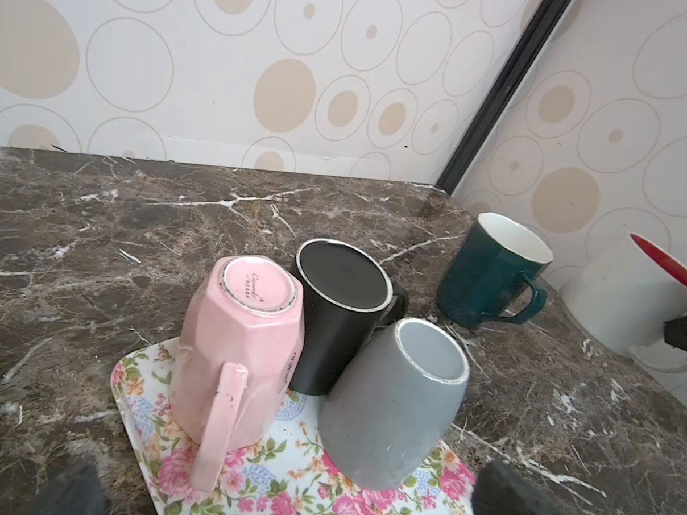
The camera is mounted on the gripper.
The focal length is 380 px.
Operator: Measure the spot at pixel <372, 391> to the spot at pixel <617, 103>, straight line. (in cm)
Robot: ~65.0 centimeters.
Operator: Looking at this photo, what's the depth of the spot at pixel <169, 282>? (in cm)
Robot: ~34.7 centimeters.
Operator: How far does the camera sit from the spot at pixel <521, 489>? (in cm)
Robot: ~8.5 centimeters.
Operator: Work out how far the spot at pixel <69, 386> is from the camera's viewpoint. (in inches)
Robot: ~9.4 inches.
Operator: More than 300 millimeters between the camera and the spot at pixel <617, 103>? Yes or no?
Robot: Yes.
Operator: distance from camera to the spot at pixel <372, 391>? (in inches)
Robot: ~10.0 inches.
